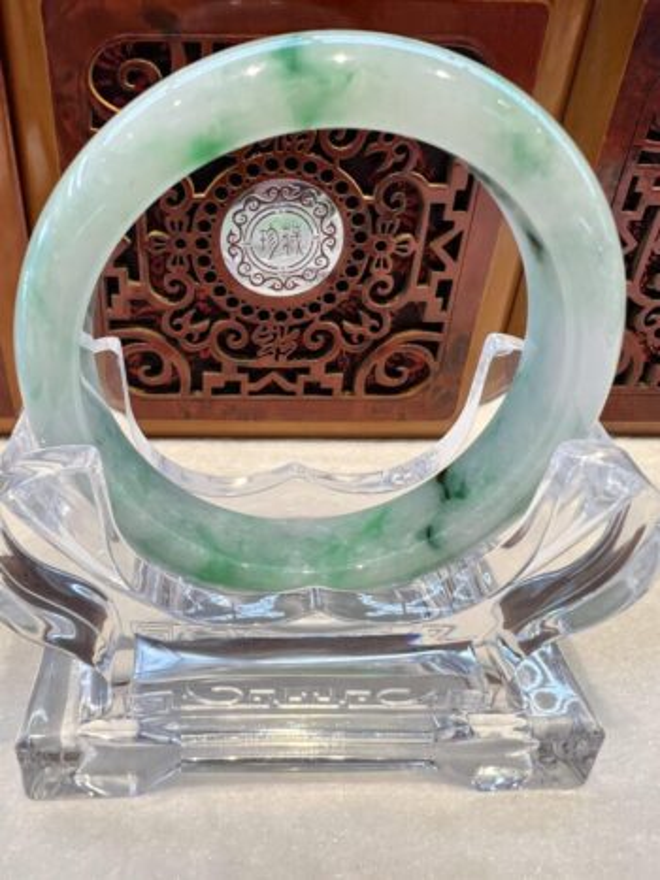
<question>Estimate how far the rectangular glass base located at [306, 717] lies from the circular carved medallion located at [281, 238] in the physical scene.</question>
<answer>8.5 cm</answer>
<question>Pixel [17, 91] to the green and white jade bracelet located at [293, 106], how far?</question>
<answer>7.1 cm</answer>
<question>Say the depth of the circular carved medallion.</question>
<answer>23.8 cm</answer>
<question>Of the two, the rectangular glass base located at [306, 717] and pixel [338, 445], which is closest to the camera?</question>
<answer>the rectangular glass base located at [306, 717]</answer>
<question>I'm wondering how far pixel [82, 78] is from pixel [442, 698].</question>
<answer>11.0 cm</answer>
<question>depth of the green and white jade bracelet located at [293, 106]</question>
<answer>16.8 cm</answer>
<question>Checking: how far is pixel [82, 78] from my camera right now?</question>
<answer>22.2 cm</answer>
<question>Find the distance between pixel [442, 698] and the camera.</question>
<answer>19.4 cm</answer>
